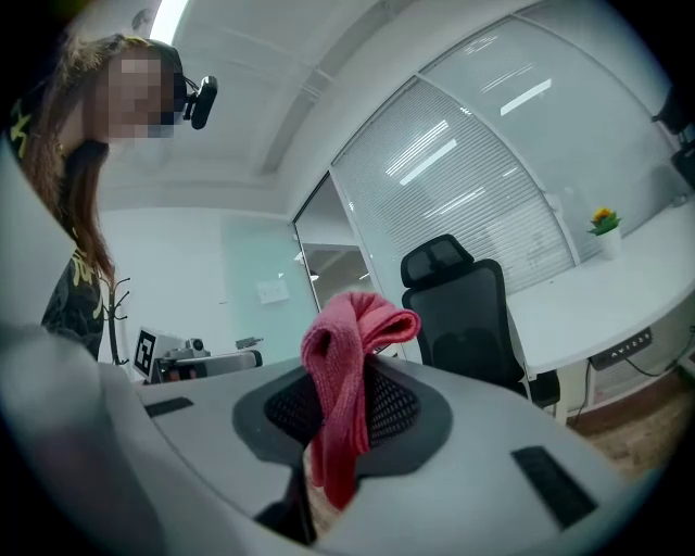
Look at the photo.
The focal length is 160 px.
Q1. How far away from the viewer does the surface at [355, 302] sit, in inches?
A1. 4.4 inches

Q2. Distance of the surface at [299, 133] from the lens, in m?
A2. 1.801 meters

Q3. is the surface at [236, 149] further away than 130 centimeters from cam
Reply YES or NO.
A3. YES

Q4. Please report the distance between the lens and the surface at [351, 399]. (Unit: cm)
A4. 8.2 centimeters

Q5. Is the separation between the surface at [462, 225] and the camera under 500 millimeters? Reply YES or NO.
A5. NO

